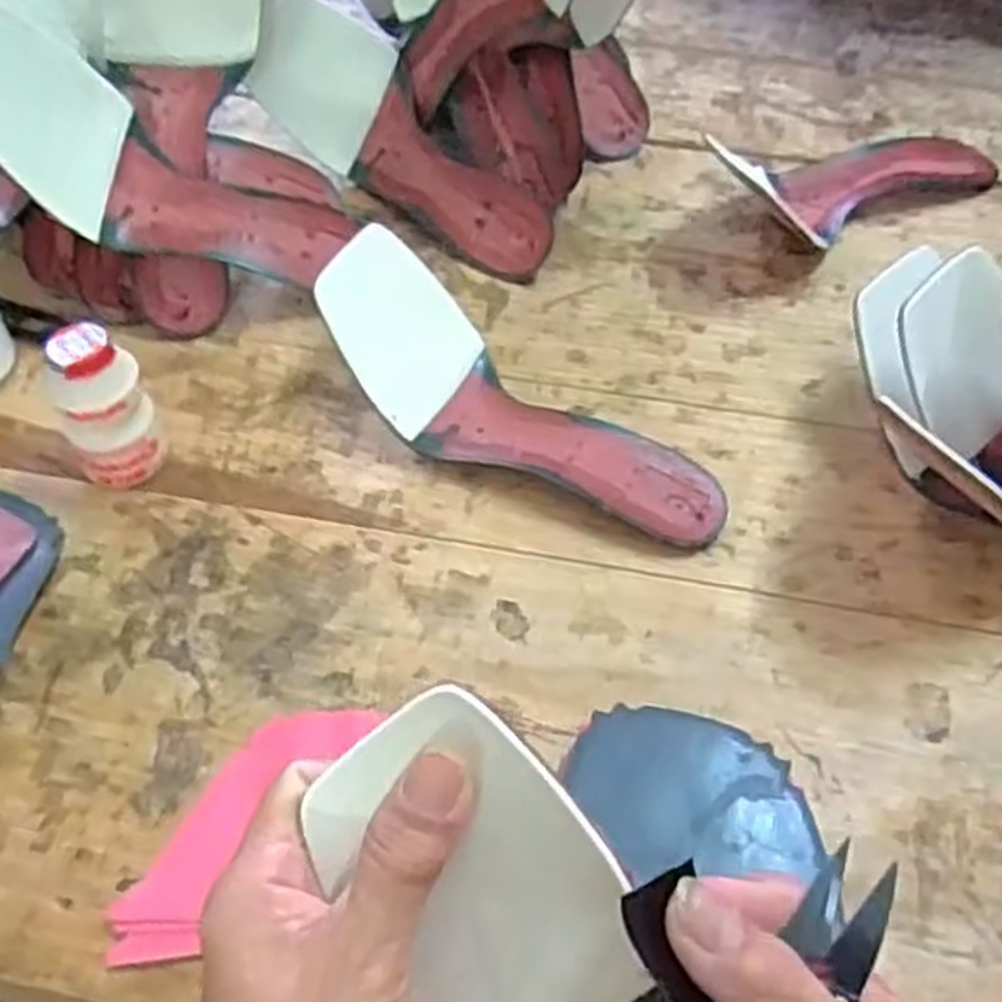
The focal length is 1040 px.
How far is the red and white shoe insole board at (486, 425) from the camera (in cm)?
55.4
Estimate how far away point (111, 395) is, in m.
0.51
